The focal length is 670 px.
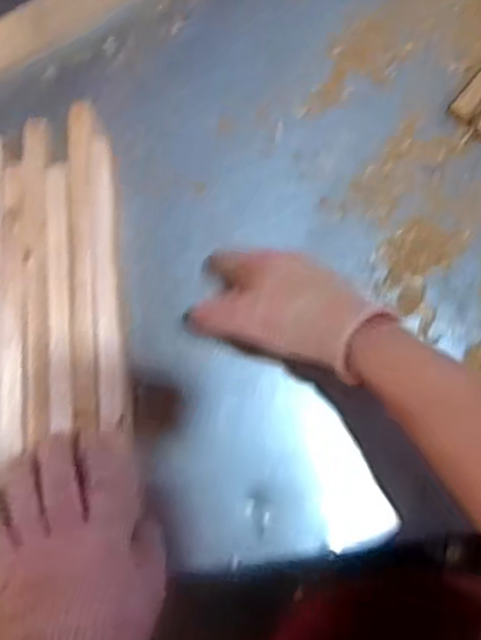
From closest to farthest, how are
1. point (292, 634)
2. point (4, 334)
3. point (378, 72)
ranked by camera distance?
point (4, 334)
point (378, 72)
point (292, 634)

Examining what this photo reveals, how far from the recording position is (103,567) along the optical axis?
49.9 centimetres

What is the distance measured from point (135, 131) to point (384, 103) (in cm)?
24.6

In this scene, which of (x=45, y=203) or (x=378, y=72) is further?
(x=378, y=72)

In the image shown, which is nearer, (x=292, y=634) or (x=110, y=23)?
(x=110, y=23)

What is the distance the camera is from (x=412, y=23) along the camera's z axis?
65.0 cm

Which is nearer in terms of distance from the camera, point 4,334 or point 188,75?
point 4,334

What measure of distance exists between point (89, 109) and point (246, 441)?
12.83 inches

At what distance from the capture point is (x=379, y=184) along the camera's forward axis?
2.057 ft

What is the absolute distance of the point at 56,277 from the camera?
573 millimetres

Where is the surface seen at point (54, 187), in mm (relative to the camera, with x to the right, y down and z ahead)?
(-161, -119, 582)

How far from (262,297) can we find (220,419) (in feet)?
0.542

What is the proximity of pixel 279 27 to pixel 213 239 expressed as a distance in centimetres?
23.4

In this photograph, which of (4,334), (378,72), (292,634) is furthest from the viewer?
(292,634)

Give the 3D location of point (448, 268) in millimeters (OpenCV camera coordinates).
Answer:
(194, -51, 614)

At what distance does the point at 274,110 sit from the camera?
0.642 metres

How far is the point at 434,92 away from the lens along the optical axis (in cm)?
63.4

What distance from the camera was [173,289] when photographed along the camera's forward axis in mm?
615

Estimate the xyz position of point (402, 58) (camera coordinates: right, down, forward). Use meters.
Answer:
(0.164, -0.267, 0.644)

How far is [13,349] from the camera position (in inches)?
22.38

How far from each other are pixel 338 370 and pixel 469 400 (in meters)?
0.091

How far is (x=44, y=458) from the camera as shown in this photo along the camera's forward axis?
0.540 meters

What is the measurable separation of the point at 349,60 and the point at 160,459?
422 mm
